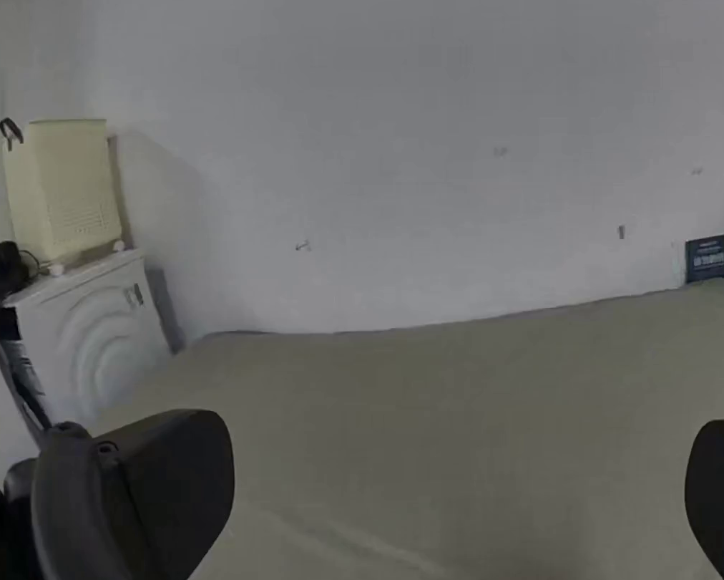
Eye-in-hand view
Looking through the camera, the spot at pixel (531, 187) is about 103.2 centimetres away.
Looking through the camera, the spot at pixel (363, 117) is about 110.0 centimetres away.
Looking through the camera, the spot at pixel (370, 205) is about 117.9 centimetres away.
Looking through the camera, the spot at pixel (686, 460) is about 42.7 centimetres away.
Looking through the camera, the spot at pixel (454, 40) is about 95.4 centimetres away.
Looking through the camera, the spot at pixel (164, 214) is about 140.9 centimetres away.
